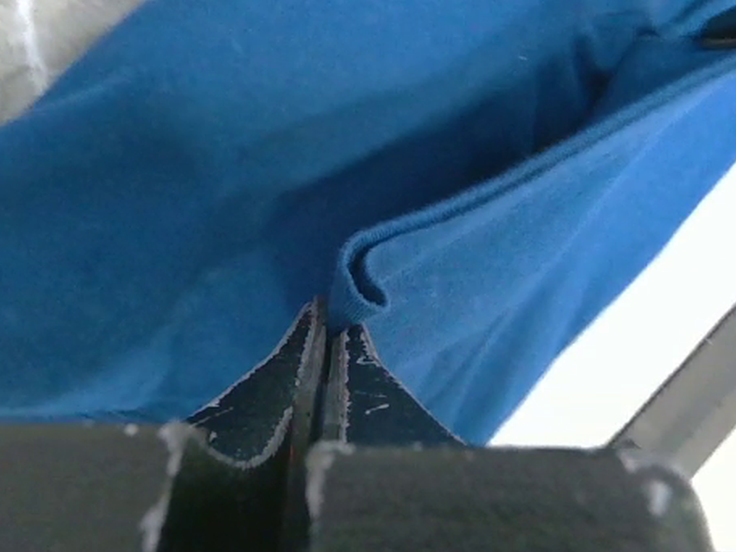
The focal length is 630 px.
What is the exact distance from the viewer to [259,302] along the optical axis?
0.195 metres

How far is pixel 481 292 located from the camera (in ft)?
0.753

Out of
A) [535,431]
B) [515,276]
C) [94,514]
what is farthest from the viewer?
[535,431]

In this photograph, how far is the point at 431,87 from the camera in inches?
7.44

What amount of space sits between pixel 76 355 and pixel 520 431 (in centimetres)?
21.3

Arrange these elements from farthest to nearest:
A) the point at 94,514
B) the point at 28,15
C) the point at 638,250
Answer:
1. the point at 638,250
2. the point at 28,15
3. the point at 94,514

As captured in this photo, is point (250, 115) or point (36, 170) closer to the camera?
point (36, 170)

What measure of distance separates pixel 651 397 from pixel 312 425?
0.346 meters

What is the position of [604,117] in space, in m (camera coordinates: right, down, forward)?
(0.081, -0.055, 0.215)

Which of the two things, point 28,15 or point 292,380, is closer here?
point 292,380

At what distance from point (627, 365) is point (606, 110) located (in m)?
0.172

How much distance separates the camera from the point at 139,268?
170 millimetres

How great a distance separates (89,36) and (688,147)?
243mm

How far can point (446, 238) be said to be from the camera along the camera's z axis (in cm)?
19.7

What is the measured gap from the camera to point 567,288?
0.268 m

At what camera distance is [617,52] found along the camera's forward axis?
21.5 cm

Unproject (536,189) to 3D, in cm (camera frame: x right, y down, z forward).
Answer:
(5.7, -2.9, 21.1)

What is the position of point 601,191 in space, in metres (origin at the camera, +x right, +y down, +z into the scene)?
(0.091, -0.033, 0.245)

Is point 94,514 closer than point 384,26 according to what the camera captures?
Yes

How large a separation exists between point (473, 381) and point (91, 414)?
0.483ft

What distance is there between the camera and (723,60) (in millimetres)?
183

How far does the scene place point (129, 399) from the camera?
184 mm

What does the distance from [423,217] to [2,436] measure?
154mm
